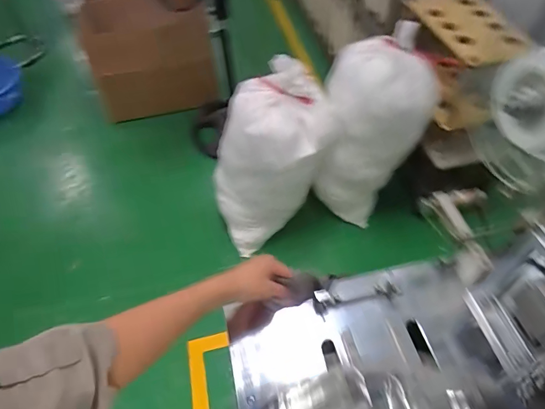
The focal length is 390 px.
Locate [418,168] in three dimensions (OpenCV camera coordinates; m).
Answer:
(0.685, -0.167, 1.816)

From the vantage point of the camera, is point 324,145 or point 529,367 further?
point 324,145

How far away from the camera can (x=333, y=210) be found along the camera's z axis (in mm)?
1610

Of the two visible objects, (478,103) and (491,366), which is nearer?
(491,366)

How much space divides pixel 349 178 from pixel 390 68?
0.411 meters

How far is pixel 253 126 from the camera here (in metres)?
1.256

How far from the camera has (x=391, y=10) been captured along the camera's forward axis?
167.5 centimetres

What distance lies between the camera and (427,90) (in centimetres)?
130.1

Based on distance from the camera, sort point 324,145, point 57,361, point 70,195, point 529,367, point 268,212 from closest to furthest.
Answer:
point 57,361 → point 529,367 → point 324,145 → point 268,212 → point 70,195

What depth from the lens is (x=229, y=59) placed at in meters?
2.447

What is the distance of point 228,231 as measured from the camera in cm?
166.2

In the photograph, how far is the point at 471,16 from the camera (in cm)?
136.6

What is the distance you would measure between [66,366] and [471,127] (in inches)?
56.81

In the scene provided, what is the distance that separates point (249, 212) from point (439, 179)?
2.361 ft

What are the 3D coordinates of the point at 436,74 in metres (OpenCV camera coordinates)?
(0.544, -0.432, 1.287)

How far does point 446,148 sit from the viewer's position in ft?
4.838

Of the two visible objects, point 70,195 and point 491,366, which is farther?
point 70,195

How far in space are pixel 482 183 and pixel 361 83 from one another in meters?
0.536

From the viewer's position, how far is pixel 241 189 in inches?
60.42

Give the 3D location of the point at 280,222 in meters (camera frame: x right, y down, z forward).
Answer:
(0.033, 0.073, 1.579)

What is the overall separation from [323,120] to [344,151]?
0.502 ft

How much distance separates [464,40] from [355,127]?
1.505 feet

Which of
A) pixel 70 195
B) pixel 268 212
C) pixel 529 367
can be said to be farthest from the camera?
pixel 70 195
